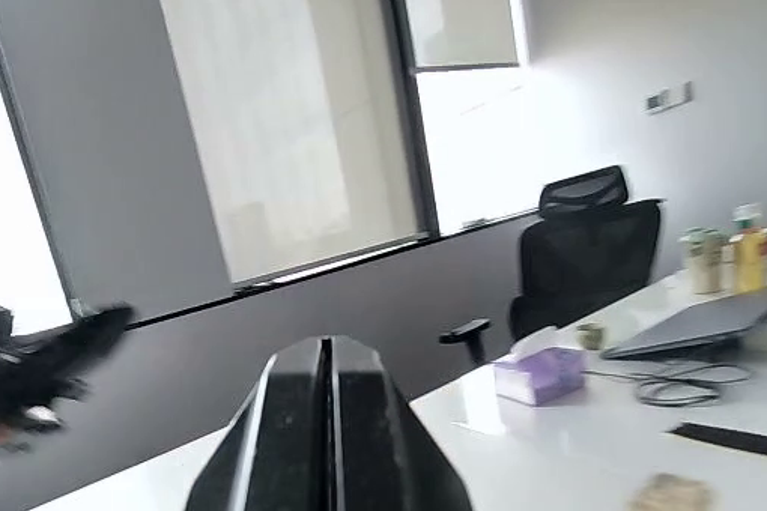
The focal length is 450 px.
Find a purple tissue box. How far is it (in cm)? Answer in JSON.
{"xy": [537, 379], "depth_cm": 73.5}
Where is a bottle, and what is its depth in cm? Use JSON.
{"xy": [751, 244], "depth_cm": 95.2}
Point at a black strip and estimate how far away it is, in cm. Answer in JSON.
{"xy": [758, 444], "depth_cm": 51.3}
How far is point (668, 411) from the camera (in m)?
0.627
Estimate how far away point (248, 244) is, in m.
1.698
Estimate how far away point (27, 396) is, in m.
0.248
